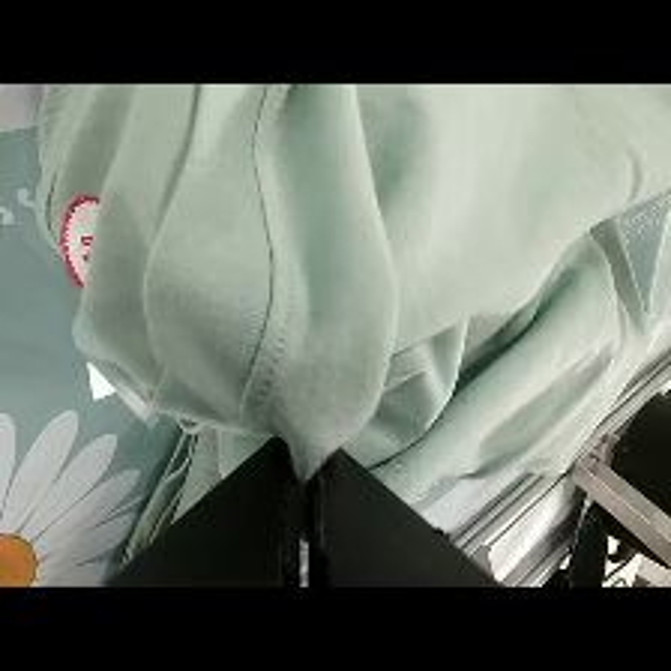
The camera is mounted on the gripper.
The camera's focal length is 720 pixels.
Prompt: How far apart, point to point, are the spot at <91, 127> and the spot at <504, 522>?
A) 35.1 inches
B) 16.8 inches
Response: B)

Prompt: How far off is the spot at <73, 136> from whoever took this picture?
A) 3.9 inches
B) 6.8 inches
Response: B)

Prompt: Let me check the distance from the spot at <73, 136> to the spot at <624, 558>.
A) 26.4 inches
B) 49.4 inches
C) 173.0 inches
D) 92.4 inches
Response: A)

Prompt: What's the distance from my viewpoint to the spot at <624, 558>?
A) 12.4 inches
B) 58.3 inches
C) 5.7 inches
D) 26.9 inches
Response: D)

Prompt: Camera-to-spot at <91, 127> range?
A) 1.1 inches
B) 3.7 inches
C) 2.1 inches
D) 6.7 inches
Response: D)

Prompt: the spot at <61, 519> vs the spot at <70, 145>, which is further away
A) the spot at <70, 145>
B) the spot at <61, 519>
Response: B)

Prompt: Please report the distance between the lens and the spot at <79, 109>.
A) 6.7 inches
B) 3.8 inches
Response: A)

